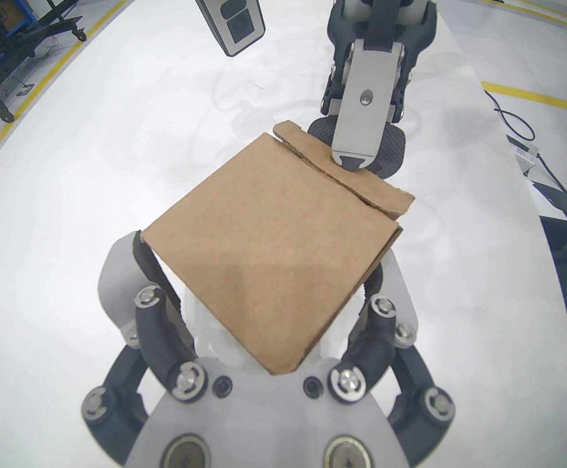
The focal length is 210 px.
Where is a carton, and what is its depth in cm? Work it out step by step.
Position in the image: (266, 214)
Edge pixels: (226, 162), (351, 296)
Size in pixels = sqrt((351 - 226)^2 + (296 - 162)^2) = 183 px
True size ≈ 8.4 cm
Depth = focal length * true size / size in pixels = 210 * 8.4 / 183 = 9.6 cm
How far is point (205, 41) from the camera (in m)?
0.29
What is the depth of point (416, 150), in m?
0.21
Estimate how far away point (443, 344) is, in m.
0.14
